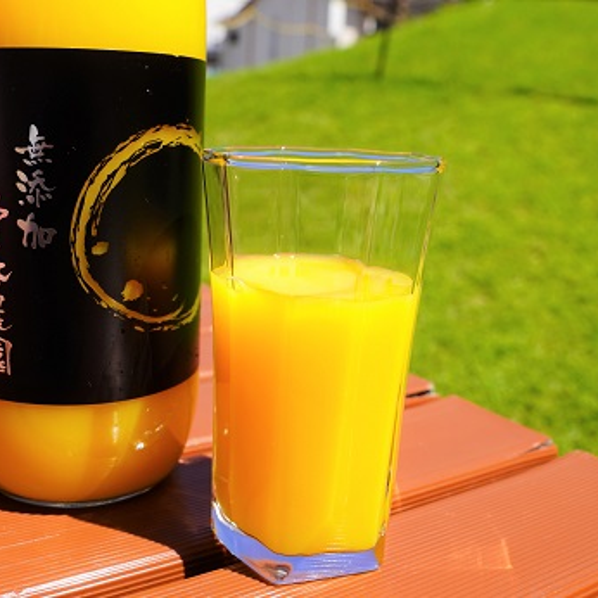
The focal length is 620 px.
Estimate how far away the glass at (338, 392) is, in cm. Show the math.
Endpoints: (316, 149), (327, 579)
Physical size ≈ 12.7 cm
Apparent size = √((327 − 316)² + (579 − 149)²) = 430 px
Depth = focal length × physical size ÷ apparent size = 620 × 12.7 ÷ 430 = 18.3 cm
